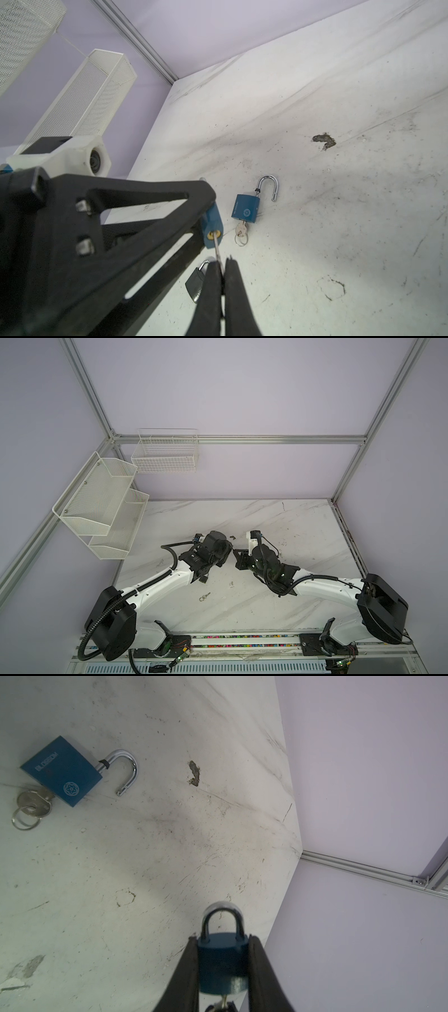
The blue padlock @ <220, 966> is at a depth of 3.0 inches.
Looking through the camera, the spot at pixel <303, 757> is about 19.1 inches away.
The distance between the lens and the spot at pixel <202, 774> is 10.7 inches.
